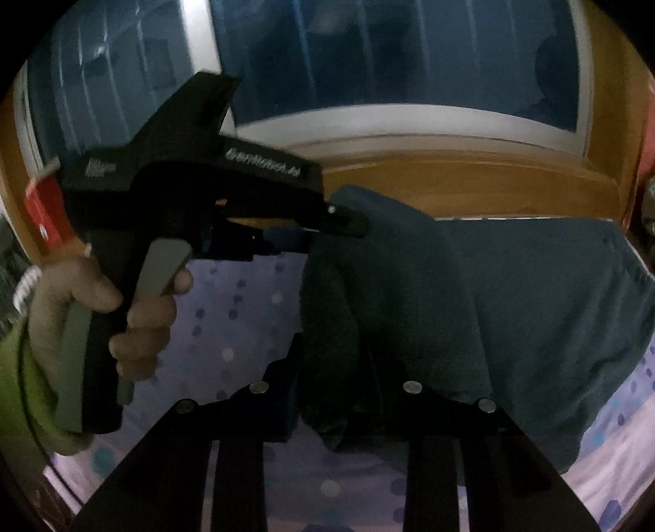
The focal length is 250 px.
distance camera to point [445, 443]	5.2 cm
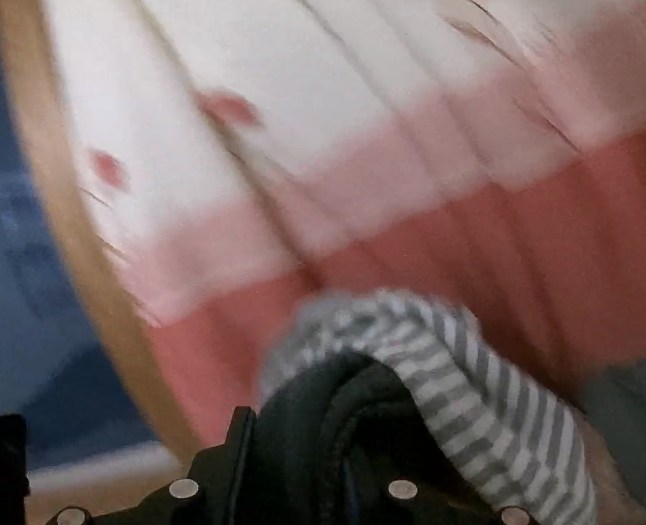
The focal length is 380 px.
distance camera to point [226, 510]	7.2 cm
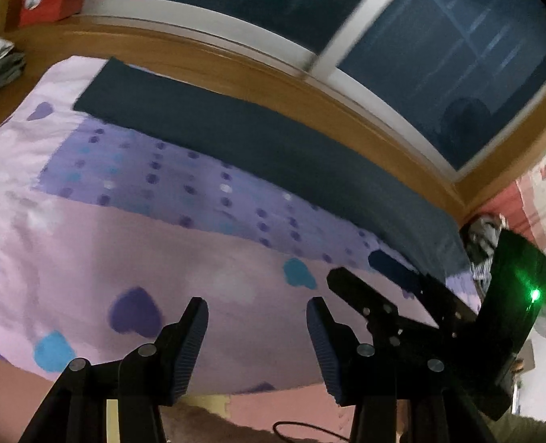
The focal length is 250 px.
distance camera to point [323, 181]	33.5 cm
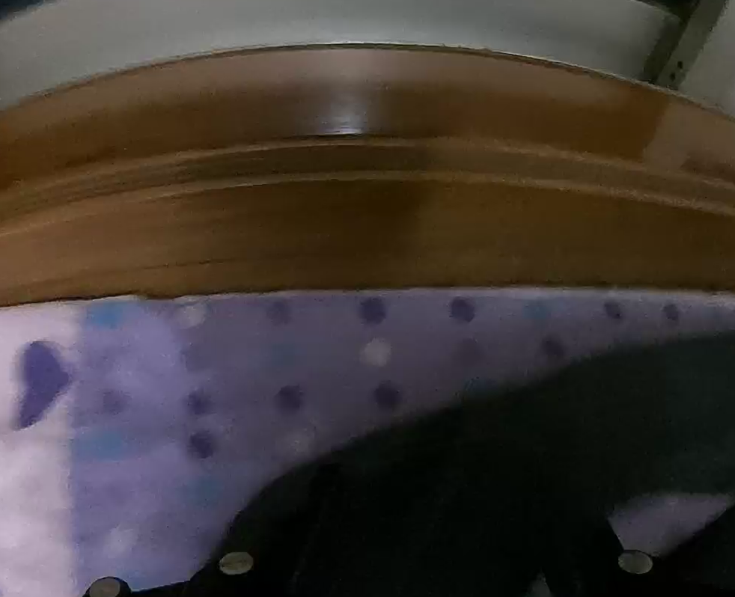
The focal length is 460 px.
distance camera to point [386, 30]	25.7 cm
